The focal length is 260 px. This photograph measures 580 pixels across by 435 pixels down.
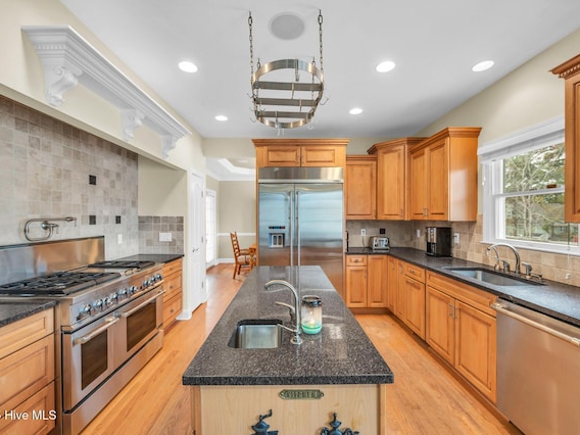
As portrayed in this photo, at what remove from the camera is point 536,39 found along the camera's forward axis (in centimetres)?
190

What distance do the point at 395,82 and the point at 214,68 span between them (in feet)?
5.60

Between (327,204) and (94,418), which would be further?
(327,204)

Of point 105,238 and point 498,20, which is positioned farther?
point 105,238

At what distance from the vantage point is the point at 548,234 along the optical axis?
2.13 meters

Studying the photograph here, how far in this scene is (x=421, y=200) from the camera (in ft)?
10.9

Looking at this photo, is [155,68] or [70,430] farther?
[155,68]

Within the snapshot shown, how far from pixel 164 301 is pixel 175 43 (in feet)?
8.51

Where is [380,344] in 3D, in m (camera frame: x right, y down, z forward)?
(1.00, 1.40, 2.87)

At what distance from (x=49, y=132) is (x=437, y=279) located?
3.68m

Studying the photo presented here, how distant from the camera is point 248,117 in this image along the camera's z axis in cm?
338

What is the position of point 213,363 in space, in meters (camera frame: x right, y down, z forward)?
(-0.28, 0.53, 0.94)

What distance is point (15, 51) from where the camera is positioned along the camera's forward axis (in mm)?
1336

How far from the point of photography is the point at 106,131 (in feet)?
6.63

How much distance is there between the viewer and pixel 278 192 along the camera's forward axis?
361cm

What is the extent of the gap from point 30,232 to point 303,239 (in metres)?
2.72

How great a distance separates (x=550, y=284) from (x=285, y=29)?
2.63m

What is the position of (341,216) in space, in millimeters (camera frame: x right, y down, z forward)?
(720, -7, 3635)

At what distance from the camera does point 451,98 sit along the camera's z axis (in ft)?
9.47

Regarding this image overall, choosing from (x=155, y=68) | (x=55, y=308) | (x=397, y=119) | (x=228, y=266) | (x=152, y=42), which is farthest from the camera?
(x=228, y=266)

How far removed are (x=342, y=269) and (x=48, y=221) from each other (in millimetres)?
3182

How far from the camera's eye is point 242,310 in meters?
1.47

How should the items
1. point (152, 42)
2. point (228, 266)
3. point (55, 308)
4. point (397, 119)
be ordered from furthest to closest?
point (228, 266)
point (397, 119)
point (152, 42)
point (55, 308)
